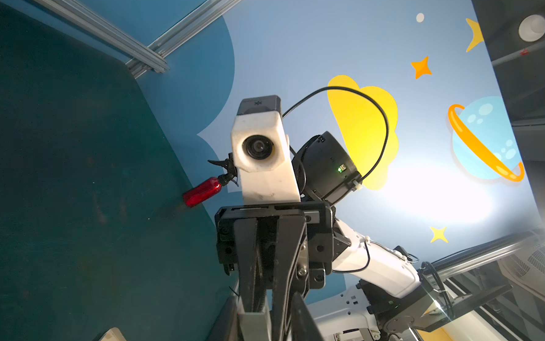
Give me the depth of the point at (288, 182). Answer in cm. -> about 15.4 centimeters
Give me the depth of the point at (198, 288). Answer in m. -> about 0.459 meters
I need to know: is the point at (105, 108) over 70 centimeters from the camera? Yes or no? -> no
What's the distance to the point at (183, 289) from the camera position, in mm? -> about 416 millimeters
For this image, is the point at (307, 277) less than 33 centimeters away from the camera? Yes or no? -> yes
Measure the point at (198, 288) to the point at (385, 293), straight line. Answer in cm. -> about 38.6 centimeters
